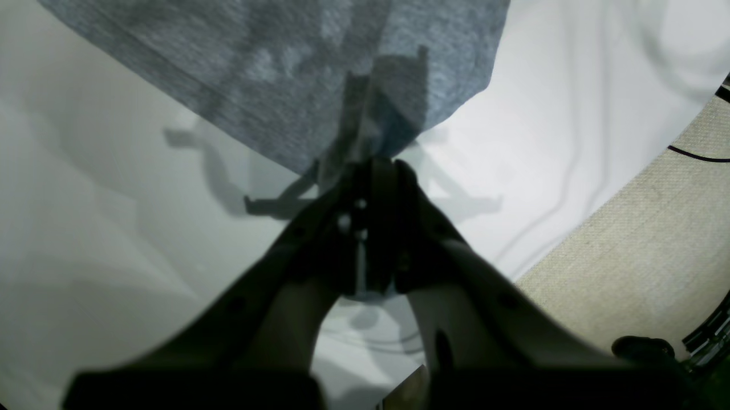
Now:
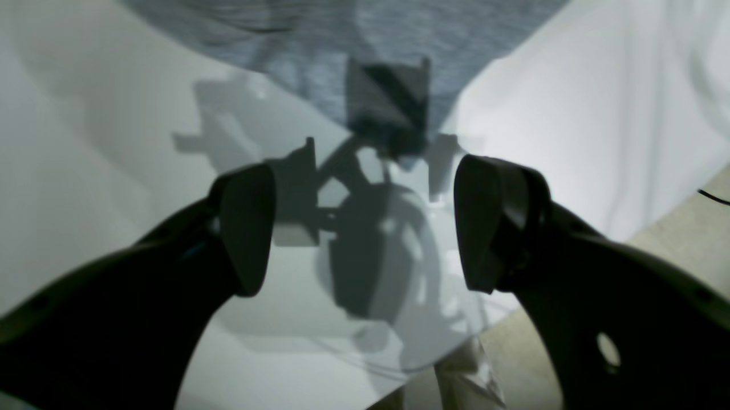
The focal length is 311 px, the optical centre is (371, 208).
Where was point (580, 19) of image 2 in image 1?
[533, 19]
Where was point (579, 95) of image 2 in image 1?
[542, 84]
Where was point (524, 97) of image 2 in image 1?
[495, 90]
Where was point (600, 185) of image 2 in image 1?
[572, 159]
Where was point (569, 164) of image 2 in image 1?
[542, 144]
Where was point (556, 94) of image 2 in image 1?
[521, 85]
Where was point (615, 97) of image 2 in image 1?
[573, 81]
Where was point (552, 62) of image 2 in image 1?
[515, 58]
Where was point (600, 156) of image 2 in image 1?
[568, 134]
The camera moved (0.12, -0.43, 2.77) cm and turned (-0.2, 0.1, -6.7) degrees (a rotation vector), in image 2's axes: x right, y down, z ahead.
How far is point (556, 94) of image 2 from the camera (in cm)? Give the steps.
In image 1: (521, 85)
Lens distortion: small
With the camera's turn undone = (521, 85) rotated by (0.2, -0.1, 6.7) degrees = (534, 102)
Disparity in x = 534 - 556 = -22 px
Pixels from centre = 534 - 371 = 163 px
Depth = (focal length * move right - pixels from centre * move ahead) / disparity = (311 * 0.12 - 163 * 2.77) / (-22) = (37.32 - 451.51) / (-22) = -414.19 / (-22) = 18.8 cm
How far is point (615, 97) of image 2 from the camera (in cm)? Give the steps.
In image 1: (573, 81)
Lens distortion: small
With the camera's turn undone = (573, 81) rotated by (0.2, -0.1, 6.7) degrees = (586, 104)
Disparity in x = 586 - 615 = -29 px
Pixels from centre = 586 - 371 = 215 px
Depth = (focal length * move right - pixels from centre * move ahead) / disparity = (311 * 0.12 - 215 * 2.77) / (-29) = (37.32 - 595.55) / (-29) = -558.23 / (-29) = 19.2 cm
